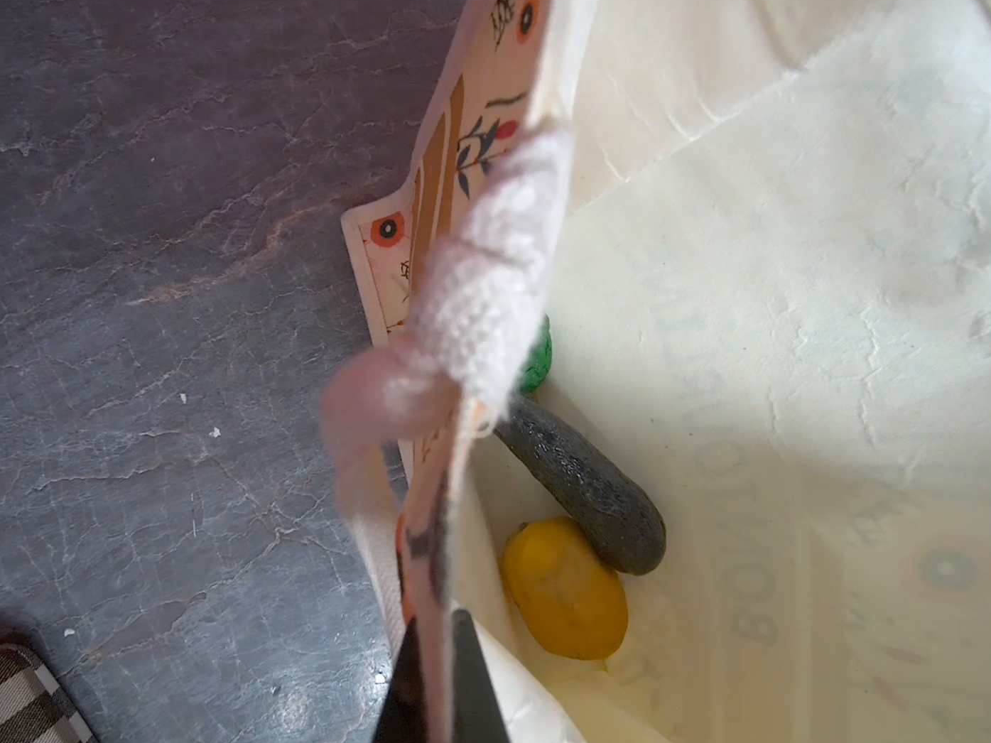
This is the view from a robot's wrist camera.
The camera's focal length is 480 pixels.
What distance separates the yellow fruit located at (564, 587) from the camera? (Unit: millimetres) It's about 274 mm away.
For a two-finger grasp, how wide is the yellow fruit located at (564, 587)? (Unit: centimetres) Something like 5.8 cm.
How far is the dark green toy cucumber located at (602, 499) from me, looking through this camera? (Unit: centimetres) Around 27.2 cm.
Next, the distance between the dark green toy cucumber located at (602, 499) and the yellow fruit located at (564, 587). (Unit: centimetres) Roughly 5.2 cm in a straight line.
